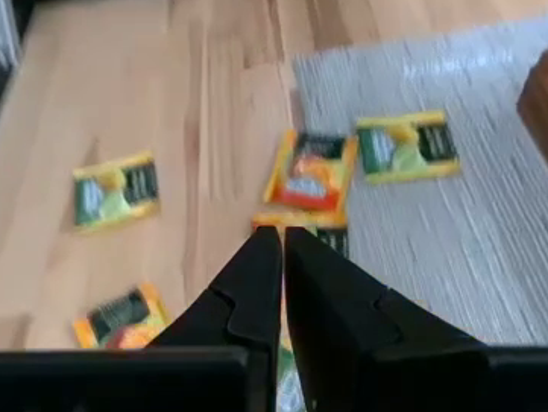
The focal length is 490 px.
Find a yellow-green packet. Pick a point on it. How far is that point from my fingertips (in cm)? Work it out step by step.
Where the fingertips would meet: pixel (290, 245), depth ≈ 10.9 cm
Yellow-green packet: pixel (409, 152), depth ≈ 40.5 cm
Forward = object depth − fingertip depth = 40.5 − 10.9 = 29.6 cm
Right of the fingertips ≈ 12.7 cm
Down from the fingertips ≈ -2.6 cm
Distance = √(forward² + right² + down²) = √(29.6² + 12.7² + (-2.6)²) = 32.3 cm
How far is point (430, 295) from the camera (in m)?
0.337
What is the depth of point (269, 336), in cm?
6.0
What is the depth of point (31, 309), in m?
0.386
